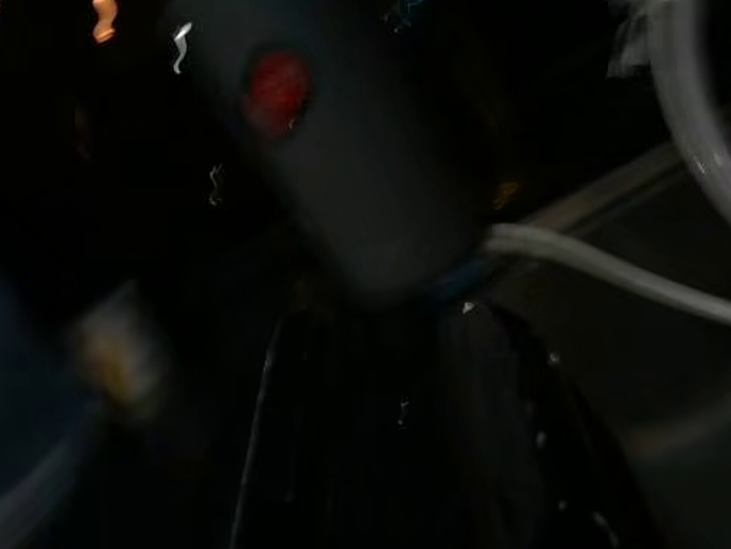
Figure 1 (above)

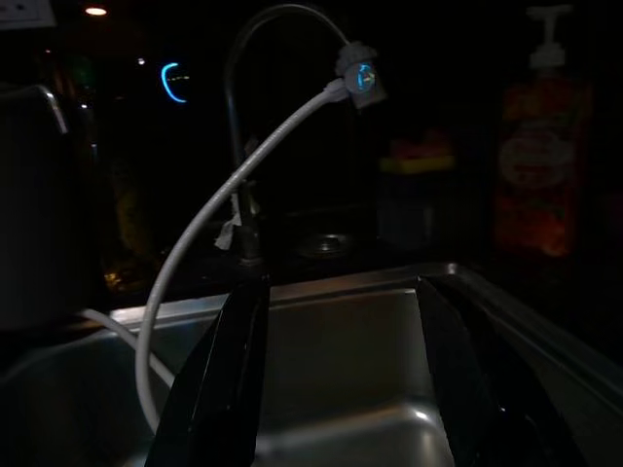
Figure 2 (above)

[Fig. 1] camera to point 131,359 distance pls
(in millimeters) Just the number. 484
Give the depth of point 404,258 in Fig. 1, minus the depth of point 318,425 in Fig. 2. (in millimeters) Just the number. -95
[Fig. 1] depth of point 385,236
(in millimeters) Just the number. 392
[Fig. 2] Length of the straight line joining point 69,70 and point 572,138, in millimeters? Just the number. 549
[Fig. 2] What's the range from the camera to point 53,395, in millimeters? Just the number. 397
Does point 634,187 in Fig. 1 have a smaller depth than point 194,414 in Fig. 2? nope
